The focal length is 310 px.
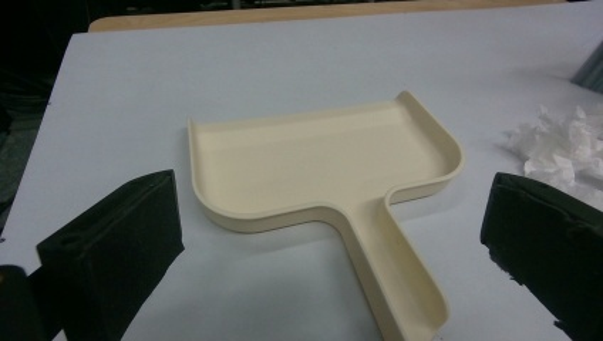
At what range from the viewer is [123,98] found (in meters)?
0.254

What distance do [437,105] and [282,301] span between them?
0.215m

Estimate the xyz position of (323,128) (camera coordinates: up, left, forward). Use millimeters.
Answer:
(33, -17, 239)

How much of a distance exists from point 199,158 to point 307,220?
0.084 m

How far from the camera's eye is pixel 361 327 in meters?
0.145

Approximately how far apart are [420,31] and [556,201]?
0.372 metres

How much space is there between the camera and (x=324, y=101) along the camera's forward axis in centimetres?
26.7

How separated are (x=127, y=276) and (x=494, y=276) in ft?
0.577

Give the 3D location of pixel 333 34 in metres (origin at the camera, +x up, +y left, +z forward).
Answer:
(0.159, -0.037, 0.359)

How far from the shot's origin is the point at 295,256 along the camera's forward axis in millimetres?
167

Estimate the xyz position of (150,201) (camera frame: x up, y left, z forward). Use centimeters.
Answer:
(-0.7, 3.7, 7.5)

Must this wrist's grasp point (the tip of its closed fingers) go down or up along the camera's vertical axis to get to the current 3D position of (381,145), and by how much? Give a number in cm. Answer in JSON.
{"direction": "up", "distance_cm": 2.6}

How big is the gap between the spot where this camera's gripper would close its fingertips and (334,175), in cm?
9.4

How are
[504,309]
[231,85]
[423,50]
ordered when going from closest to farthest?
[504,309], [231,85], [423,50]

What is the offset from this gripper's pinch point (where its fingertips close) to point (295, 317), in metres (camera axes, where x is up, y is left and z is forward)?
(-0.062, 0.013, 0.033)

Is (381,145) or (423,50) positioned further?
(423,50)

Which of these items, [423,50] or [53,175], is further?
[423,50]

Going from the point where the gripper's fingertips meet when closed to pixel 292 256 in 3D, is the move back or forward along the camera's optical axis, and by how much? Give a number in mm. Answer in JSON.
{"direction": "forward", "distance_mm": 54}

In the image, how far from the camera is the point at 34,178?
19.5 cm

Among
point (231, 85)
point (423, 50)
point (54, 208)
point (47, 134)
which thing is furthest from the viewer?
point (423, 50)

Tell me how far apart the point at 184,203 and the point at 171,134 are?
6.8 cm

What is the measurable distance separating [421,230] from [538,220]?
0.117m

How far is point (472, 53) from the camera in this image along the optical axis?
0.349m

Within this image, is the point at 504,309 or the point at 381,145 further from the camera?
the point at 381,145

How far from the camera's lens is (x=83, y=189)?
0.190 metres

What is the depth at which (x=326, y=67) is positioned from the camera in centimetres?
30.6

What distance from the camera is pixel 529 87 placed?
0.305m
